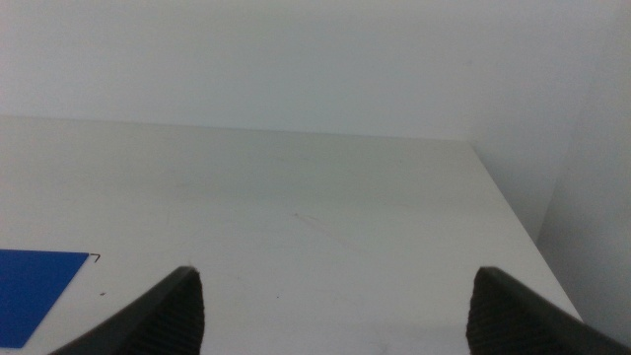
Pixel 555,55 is 130 millimeters above the tabletop.
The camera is 247 millimeters above the tabletop.
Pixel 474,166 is 0 millimeters above the tabletop.
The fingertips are 164 millimeters off the tabletop.
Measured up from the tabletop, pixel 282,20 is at 149 millimeters.
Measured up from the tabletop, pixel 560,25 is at 168 millimeters.
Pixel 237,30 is 133 millimeters above the tabletop.
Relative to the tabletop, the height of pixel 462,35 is 147 millimeters.
